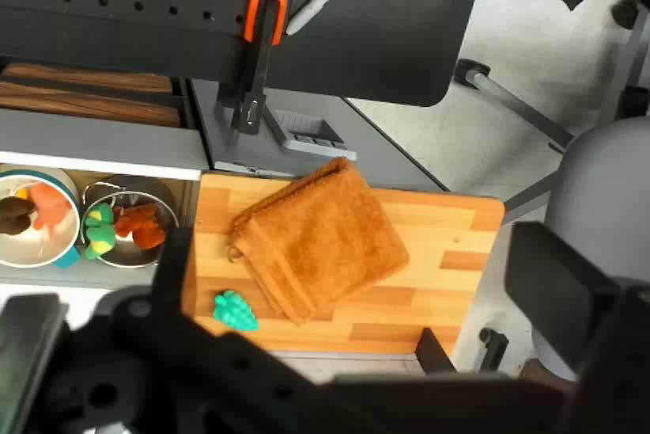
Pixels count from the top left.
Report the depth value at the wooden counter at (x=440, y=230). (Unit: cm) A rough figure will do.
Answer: 74cm
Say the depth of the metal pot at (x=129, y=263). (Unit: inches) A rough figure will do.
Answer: 29in
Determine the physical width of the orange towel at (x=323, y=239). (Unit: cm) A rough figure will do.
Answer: 18cm
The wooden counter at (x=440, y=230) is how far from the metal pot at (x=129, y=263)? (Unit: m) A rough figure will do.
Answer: 0.40m
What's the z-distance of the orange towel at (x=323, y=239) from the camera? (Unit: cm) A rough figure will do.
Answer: 69cm
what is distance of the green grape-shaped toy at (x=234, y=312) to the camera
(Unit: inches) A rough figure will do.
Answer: 28in
